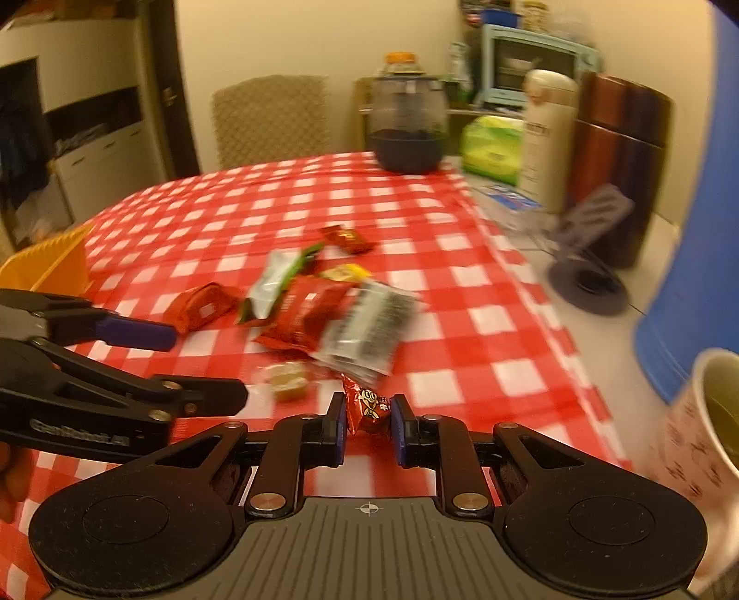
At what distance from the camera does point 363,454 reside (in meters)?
0.170

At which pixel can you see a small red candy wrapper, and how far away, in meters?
(367,406), 0.133 meters

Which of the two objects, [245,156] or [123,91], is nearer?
[245,156]

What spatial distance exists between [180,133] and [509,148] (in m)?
3.244

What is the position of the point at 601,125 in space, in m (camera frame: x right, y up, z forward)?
(0.226, 0.188, 0.239)

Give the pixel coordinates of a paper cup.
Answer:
(706, 416)

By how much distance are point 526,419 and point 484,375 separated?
4.0 cm

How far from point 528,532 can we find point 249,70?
1.560m

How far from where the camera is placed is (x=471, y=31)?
884mm

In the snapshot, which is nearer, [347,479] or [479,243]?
[347,479]

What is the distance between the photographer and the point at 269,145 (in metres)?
1.093

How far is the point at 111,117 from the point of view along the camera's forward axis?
74.75 inches

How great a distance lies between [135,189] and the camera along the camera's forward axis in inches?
91.03

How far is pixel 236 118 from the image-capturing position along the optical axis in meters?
1.018

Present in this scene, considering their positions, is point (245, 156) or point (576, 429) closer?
point (576, 429)

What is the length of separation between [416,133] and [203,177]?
43.2 centimetres

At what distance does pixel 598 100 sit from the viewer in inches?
8.94

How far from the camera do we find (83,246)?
0.301 metres

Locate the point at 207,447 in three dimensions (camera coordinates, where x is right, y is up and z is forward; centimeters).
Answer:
(-4.2, -3.3, 7.9)
